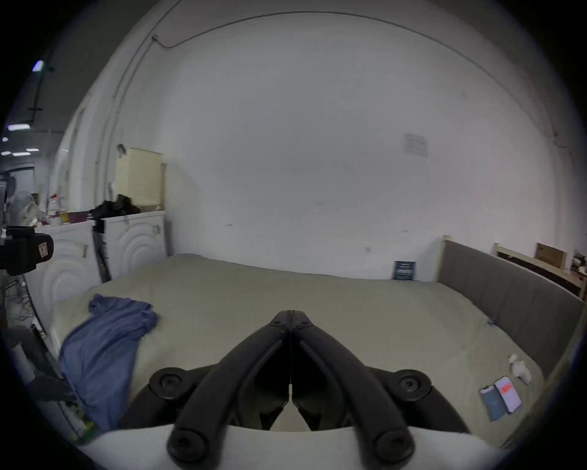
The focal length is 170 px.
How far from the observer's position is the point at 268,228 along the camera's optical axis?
4.032 ft

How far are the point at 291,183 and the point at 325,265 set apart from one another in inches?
23.75

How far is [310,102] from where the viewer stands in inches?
39.52

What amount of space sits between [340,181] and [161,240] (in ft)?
4.331

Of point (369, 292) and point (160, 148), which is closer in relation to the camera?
point (369, 292)

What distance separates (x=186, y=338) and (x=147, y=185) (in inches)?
44.41

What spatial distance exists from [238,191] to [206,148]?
52.9 cm

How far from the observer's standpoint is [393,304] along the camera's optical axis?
0.707m

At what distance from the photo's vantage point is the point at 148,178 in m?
0.936

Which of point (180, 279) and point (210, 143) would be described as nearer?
point (180, 279)

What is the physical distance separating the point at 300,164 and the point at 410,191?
76.3 cm

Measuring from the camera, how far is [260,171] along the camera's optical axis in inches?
46.26

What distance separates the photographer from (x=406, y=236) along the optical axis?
39.82 inches

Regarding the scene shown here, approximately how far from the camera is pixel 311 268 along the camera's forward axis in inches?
47.21

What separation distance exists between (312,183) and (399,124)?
0.770 meters

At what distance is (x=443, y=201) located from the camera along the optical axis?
90.3 centimetres

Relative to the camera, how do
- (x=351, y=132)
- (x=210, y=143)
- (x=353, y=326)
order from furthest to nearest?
(x=210, y=143)
(x=351, y=132)
(x=353, y=326)

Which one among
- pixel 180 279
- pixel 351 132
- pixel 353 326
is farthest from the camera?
pixel 351 132

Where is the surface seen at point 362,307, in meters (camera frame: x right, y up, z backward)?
(0.312, -0.322, -0.703)

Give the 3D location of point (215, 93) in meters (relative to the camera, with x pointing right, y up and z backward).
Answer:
(-0.708, 1.296, -1.135)

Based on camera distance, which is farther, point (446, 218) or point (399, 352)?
point (446, 218)

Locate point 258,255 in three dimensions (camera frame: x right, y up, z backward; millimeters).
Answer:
(-265, -149, -1284)

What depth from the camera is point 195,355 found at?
0.361m
